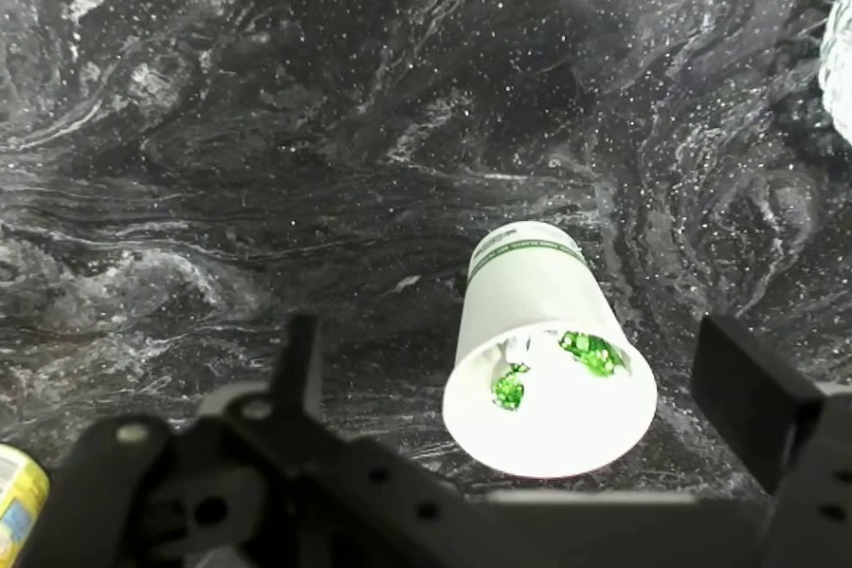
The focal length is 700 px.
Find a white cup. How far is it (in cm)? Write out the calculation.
Pixel: (533, 288)
Edge pixels: (457, 335), (652, 372)
Span in pixels = sqrt((652 - 457)^2 + (372 - 335)^2) = 198 px
Actual span ≈ 8.6 cm
Distance from the camera = focal length * actual span / span in pixels = 700 * 8.6 / 198 = 30.4 cm
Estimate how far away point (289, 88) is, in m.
0.350
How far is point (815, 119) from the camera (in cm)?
33.7
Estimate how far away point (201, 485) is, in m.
0.111
